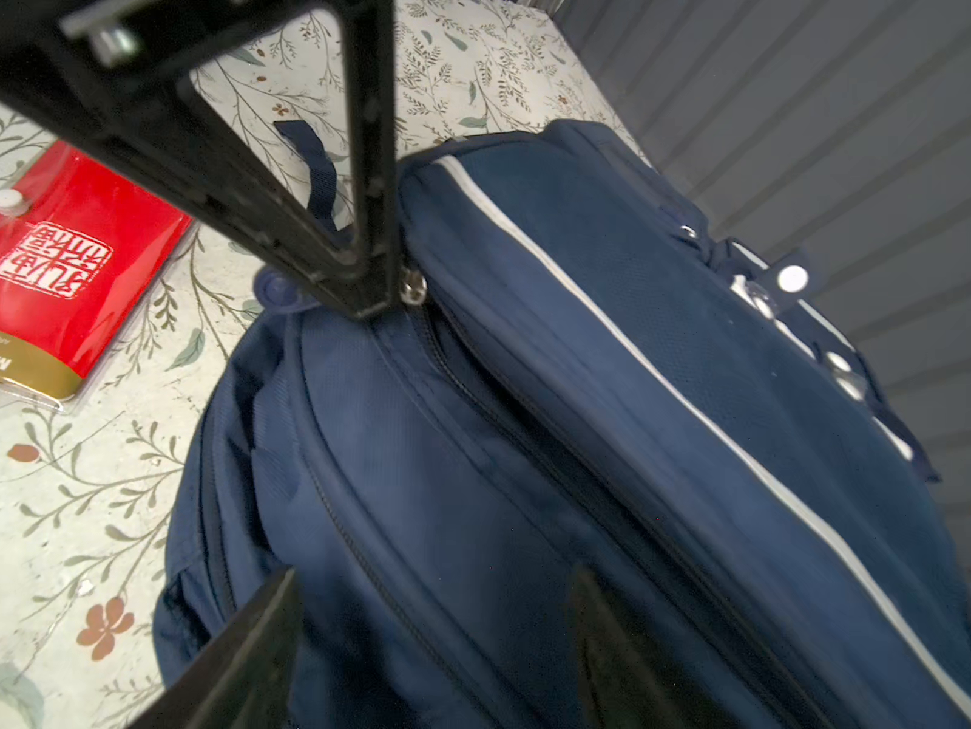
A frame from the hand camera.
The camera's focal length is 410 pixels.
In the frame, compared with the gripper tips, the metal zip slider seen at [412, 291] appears higher.
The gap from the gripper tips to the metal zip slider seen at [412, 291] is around 7 centimeters.
